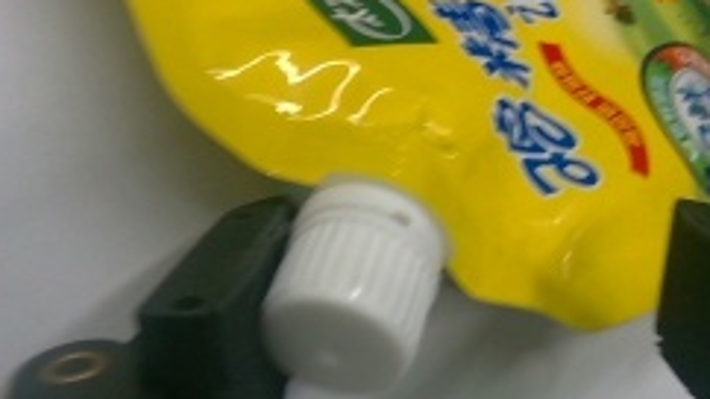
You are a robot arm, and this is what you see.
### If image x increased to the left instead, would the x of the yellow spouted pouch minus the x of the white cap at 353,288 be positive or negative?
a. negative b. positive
a

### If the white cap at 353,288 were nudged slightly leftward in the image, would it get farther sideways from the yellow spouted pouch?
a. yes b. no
a

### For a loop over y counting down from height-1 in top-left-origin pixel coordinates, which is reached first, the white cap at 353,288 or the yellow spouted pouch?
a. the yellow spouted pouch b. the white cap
b

